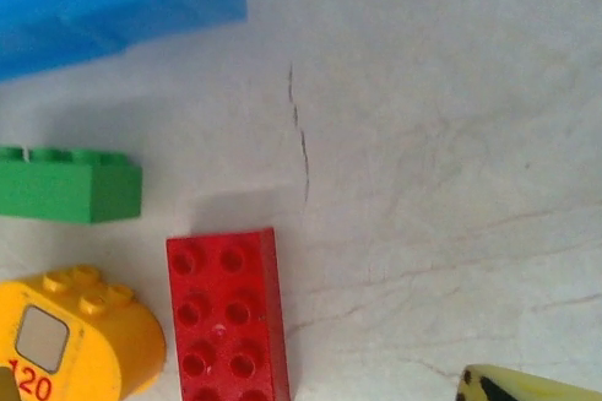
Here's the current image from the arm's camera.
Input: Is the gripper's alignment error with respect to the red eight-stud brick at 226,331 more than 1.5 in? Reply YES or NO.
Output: NO
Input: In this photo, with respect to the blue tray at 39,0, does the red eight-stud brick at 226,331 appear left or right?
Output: right
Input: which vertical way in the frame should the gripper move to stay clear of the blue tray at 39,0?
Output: down
